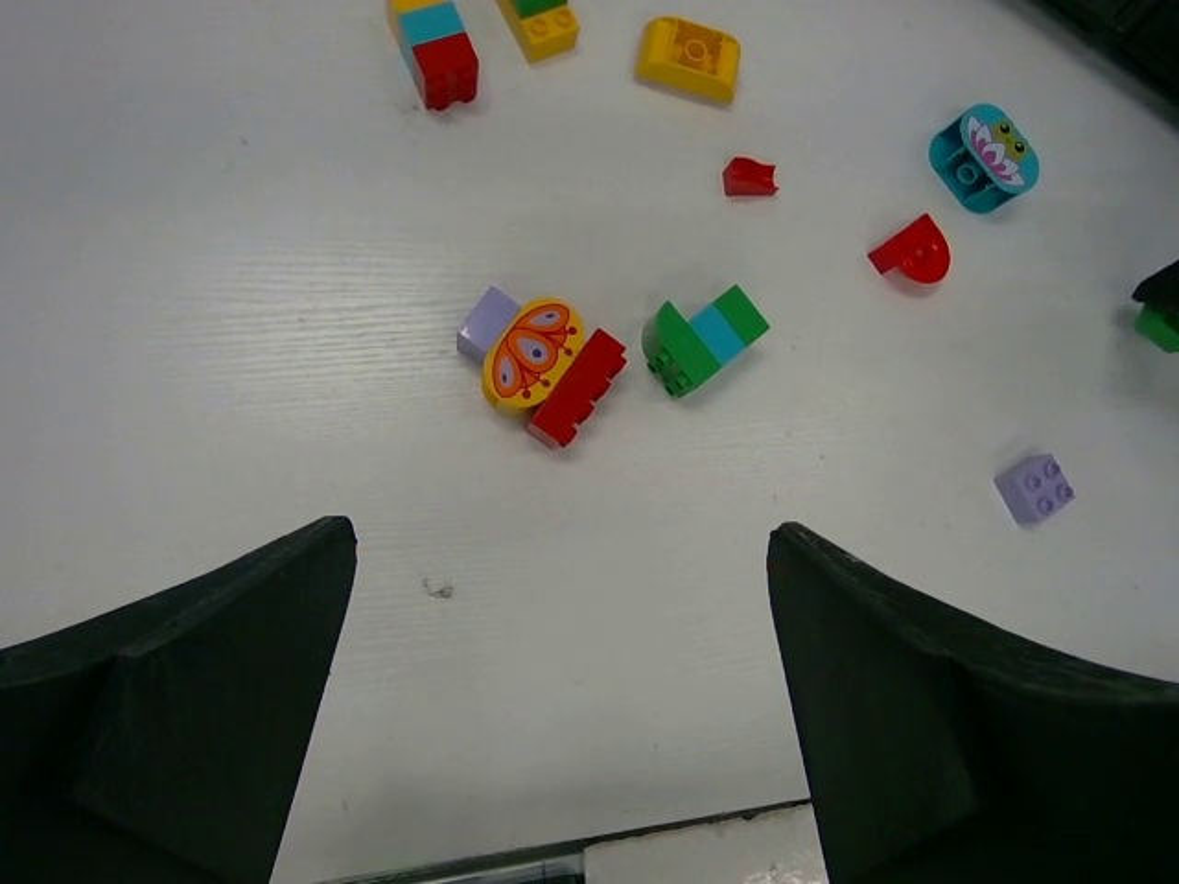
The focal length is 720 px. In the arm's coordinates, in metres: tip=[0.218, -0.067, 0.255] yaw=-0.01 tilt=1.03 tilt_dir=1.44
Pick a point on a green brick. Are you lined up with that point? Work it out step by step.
Green brick: at (739, 312)
Spot straight below the gripper: (482, 545)
Gap right in the image ≈ 0.135 m
Gap up in the image ≈ 0.127 m
Image right, in the arm's axes = (cos(yaw), sin(yaw)) = (cos(-0.01), sin(-0.01)) = (1.000, -0.010)
Image up, in the arm's axes = (-sin(yaw), cos(yaw)) = (0.010, 1.000)
Move = gap right * image right + gap up * image up = 0.135 * (1.000, -0.010) + 0.127 * (0.010, 1.000) = (0.136, 0.126) m
Target = tip + move = (0.218, -0.067) + (0.136, 0.126) = (0.354, 0.059) m
Distance to move = sqrt(0.136^2 + 0.126^2) = 0.185 m
Lined up (within 0.02 m)? 0.185 >= 0.02, so no
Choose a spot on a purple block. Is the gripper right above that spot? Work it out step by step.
Purple block: at (1034, 488)
Spot straight below the gripper: (482, 545)
Gap right in the image ≈ 0.327 m
Gap up in the image ≈ 0.034 m
Image right, in the arm's axes = (cos(yaw), sin(yaw)) = (cos(-0.01), sin(-0.01)) = (1.000, -0.010)
Image up, in the arm's axes = (-sin(yaw), cos(yaw)) = (0.010, 1.000)
Move = gap right * image right + gap up * image up = 0.327 * (1.000, -0.010) + 0.034 * (0.010, 1.000) = (0.327, 0.031) m
Target = tip + move = (0.218, -0.067) + (0.327, 0.031) = (0.545, -0.036) m
Distance to move = sqrt(0.327^2 + 0.031^2) = 0.328 m
Lined up (within 0.02 m)? 0.328 >= 0.02, so no
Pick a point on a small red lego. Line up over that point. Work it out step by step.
Small red lego: at (918, 249)
Spot straight below the gripper: (482, 545)
Gap right in the image ≈ 0.259 m
Gap up in the image ≈ 0.181 m
Image right, in the arm's axes = (cos(yaw), sin(yaw)) = (cos(-0.01), sin(-0.01)) = (1.000, -0.010)
Image up, in the arm's axes = (-sin(yaw), cos(yaw)) = (0.010, 1.000)
Move = gap right * image right + gap up * image up = 0.259 * (1.000, -0.010) + 0.181 * (0.010, 1.000) = (0.261, 0.178) m
Target = tip + move = (0.218, -0.067) + (0.261, 0.178) = (0.479, 0.111) m
Distance to move = sqrt(0.261^2 + 0.178^2) = 0.316 m
Lined up to begin with (within 0.02 m)? 0.316 >= 0.02, so no
